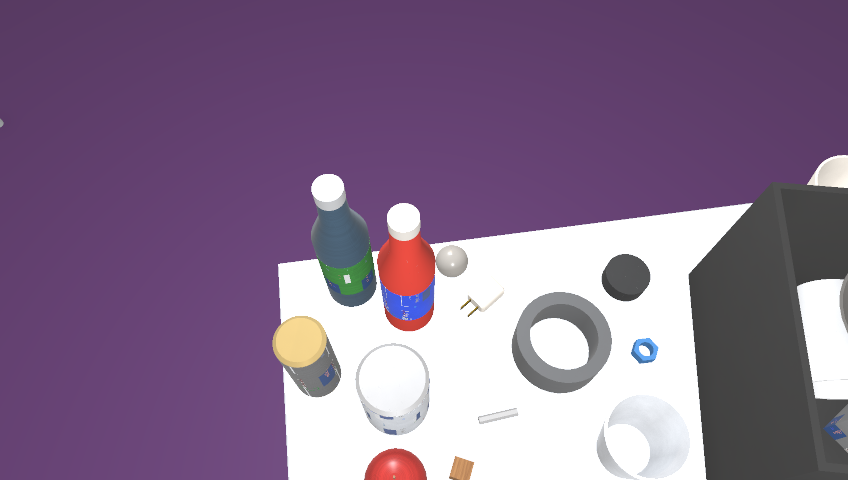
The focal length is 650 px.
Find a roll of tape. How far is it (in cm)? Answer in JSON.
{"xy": [574, 315], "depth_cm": 76.5}
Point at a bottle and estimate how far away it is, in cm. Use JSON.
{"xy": [342, 244], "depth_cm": 65.9}
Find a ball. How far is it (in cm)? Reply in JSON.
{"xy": [451, 261], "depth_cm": 78.1}
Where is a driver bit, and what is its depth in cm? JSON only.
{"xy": [498, 416], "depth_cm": 73.0}
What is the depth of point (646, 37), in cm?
212.2
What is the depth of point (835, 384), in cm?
68.2
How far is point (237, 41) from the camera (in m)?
2.117
